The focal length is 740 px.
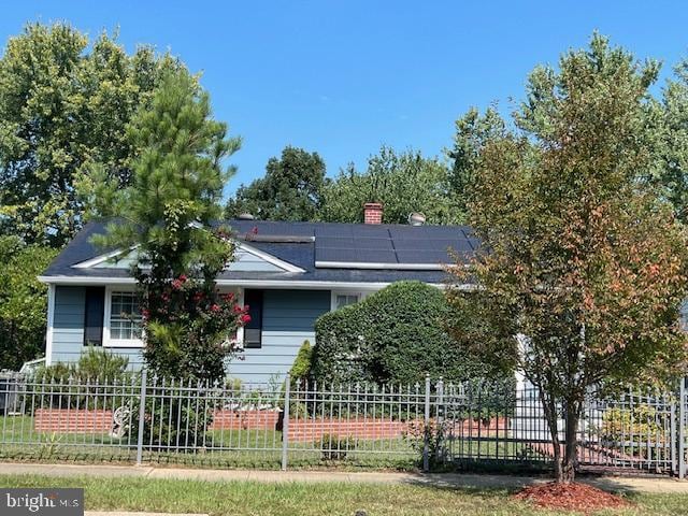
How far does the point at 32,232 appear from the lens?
3284cm

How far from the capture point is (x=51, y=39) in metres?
31.4

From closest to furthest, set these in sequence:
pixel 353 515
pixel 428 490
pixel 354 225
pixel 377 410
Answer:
pixel 353 515
pixel 428 490
pixel 377 410
pixel 354 225

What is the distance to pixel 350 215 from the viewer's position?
38625 millimetres

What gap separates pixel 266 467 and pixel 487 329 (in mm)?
3909

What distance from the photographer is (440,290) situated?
15.1 m

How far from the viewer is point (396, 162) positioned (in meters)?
40.4

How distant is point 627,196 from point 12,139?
93.2ft

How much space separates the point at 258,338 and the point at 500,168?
9.36 metres

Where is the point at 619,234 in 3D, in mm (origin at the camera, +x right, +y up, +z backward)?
(2984, 250, -7973)

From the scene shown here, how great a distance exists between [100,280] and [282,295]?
3.99m

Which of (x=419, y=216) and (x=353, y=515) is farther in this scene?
(x=419, y=216)

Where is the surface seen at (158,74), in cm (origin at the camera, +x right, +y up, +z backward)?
(-831, 822, -3303)

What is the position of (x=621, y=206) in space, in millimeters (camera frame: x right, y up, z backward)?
(3127, 575, -8289)

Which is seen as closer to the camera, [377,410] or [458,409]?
[458,409]

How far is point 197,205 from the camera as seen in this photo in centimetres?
1130

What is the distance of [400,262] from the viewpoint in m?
17.5

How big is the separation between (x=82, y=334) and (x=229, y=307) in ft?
21.4

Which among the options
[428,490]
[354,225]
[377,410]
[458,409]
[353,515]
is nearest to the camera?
[353,515]

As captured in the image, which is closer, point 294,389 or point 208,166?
point 208,166

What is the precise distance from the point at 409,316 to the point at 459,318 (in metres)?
5.71

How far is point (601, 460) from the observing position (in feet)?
35.7

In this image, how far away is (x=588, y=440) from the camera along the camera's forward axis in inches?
445
